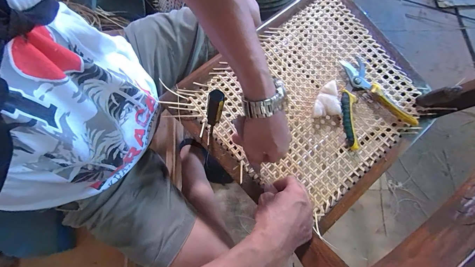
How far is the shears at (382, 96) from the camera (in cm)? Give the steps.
Edges: (355, 57), (417, 125)
Real size across the line of sight ≈ 18.3 cm
Size in pixels = √((417 - 355)² + (125 - 57)²) = 92 px
Focal length ≈ 210 px
Distance from the camera = focal length × real size / size in pixels = 210 × 18.3 / 92 = 41.8 cm
